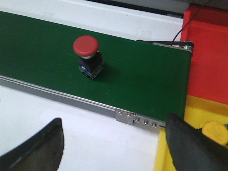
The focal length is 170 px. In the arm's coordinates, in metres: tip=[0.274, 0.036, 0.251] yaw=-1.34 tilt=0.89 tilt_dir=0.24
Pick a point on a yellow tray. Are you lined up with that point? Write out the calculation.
Yellow tray: at (160, 154)
Going straight down, the gripper lands at: (119, 164)
Error right in the picture ≈ 0.071 m
Error up in the picture ≈ 0.013 m
Picture right, in the arm's axes = (cos(yaw), sin(yaw)) = (cos(-1.34), sin(-1.34)) = (0.229, -0.973)
Picture up, in the arm's axes = (-sin(yaw), cos(yaw)) = (0.973, 0.229)
Move = error right × picture right + error up × picture up = 0.071 × (0.229, -0.973) + 0.013 × (0.973, 0.229) = (0.029, -0.066) m
Goal = tip + move = (0.274, 0.036) + (0.029, -0.066) = (0.303, -0.030) m
Length of the move = √(0.029² + (-0.066)²) = 0.072 m
Lined up (within 0.02 m)? 0.072 ≥ 0.02, so no
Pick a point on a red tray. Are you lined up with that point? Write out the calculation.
Red tray: at (210, 53)
Going straight down, the gripper lands at: (119, 164)
Error right in the picture ≈ 0.223 m
Error up in the picture ≈ 0.234 m
Picture right, in the arm's axes = (cos(yaw), sin(yaw)) = (cos(-1.34), sin(-1.34)) = (0.229, -0.973)
Picture up, in the arm's axes = (-sin(yaw), cos(yaw)) = (0.973, 0.229)
Move = error right × picture right + error up × picture up = 0.223 × (0.229, -0.973) + 0.234 × (0.973, 0.229) = (0.279, -0.163) m
Goal = tip + move = (0.274, 0.036) + (0.279, -0.163) = (0.553, -0.127) m
Length of the move = √(0.279² + (-0.163)²) = 0.323 m
Lined up (within 0.02 m)? 0.323 ≥ 0.02, so no
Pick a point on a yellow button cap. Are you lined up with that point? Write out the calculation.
Yellow button cap: at (214, 130)
Going straight down, the gripper lands at: (119, 164)
Error right in the picture ≈ 0.145 m
Error up in the picture ≈ 0.039 m
Picture right, in the arm's axes = (cos(yaw), sin(yaw)) = (cos(-1.34), sin(-1.34)) = (0.229, -0.973)
Picture up, in the arm's axes = (-sin(yaw), cos(yaw)) = (0.973, 0.229)
Move = error right × picture right + error up × picture up = 0.145 × (0.229, -0.973) + 0.039 × (0.973, 0.229) = (0.071, -0.132) m
Goal = tip + move = (0.274, 0.036) + (0.071, -0.132) = (0.345, -0.096) m
Length of the move = √(0.071² + (-0.132)²) = 0.150 m
Lined up (within 0.02 m)? 0.150 ≥ 0.02, so no
